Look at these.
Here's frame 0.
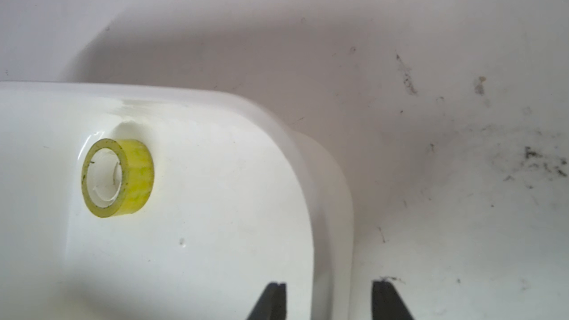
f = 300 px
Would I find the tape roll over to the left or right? left
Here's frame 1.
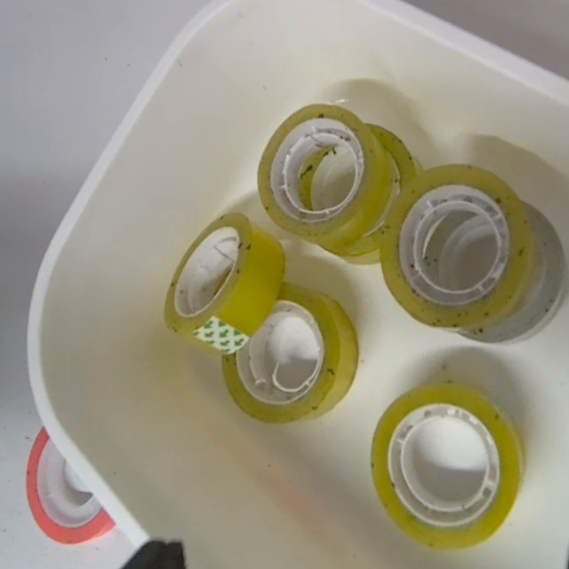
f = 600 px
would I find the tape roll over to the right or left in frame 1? right
